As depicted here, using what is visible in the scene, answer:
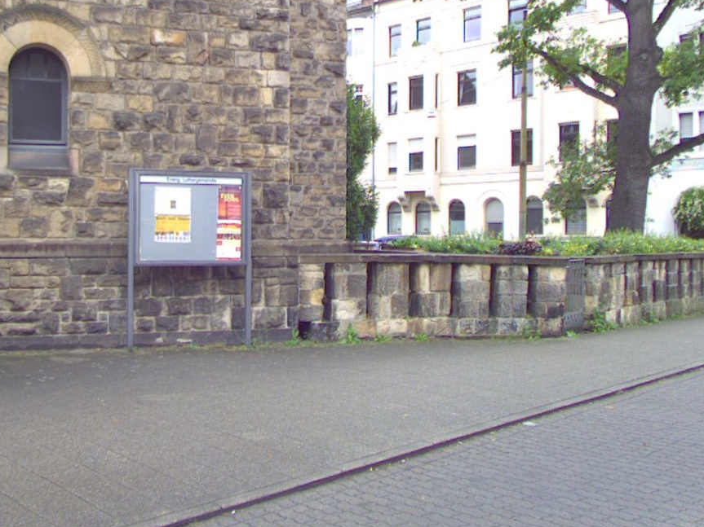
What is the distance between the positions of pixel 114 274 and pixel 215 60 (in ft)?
9.11

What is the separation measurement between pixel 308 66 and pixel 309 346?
18.4 ft

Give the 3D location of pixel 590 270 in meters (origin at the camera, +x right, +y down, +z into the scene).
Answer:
(3.44, 0.08, 12.77)

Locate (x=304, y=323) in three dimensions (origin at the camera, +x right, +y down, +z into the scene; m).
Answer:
(-0.62, 0.75, 10.47)

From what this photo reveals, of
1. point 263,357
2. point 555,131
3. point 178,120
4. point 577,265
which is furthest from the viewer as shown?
point 555,131

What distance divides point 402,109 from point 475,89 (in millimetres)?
5529

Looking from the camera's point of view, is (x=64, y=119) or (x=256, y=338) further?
(x=256, y=338)

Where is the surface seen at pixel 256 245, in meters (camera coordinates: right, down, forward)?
(-1.17, -0.21, 9.77)

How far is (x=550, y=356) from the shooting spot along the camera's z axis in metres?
9.79

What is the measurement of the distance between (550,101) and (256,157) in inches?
1465

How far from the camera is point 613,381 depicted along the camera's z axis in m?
8.48

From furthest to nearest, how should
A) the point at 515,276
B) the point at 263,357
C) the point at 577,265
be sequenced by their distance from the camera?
the point at 577,265 → the point at 515,276 → the point at 263,357

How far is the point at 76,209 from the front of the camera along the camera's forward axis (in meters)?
8.84

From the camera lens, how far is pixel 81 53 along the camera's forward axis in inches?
348

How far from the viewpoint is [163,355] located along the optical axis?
27.9ft

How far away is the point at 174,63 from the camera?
30.5ft

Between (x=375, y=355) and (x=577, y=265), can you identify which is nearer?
(x=375, y=355)

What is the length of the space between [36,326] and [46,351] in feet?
1.01

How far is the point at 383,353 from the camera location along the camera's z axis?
935cm

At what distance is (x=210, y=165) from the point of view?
31.4 ft

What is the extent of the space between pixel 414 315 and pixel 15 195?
5315mm

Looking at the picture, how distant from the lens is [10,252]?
8.45m

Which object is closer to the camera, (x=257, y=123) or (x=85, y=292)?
(x=85, y=292)
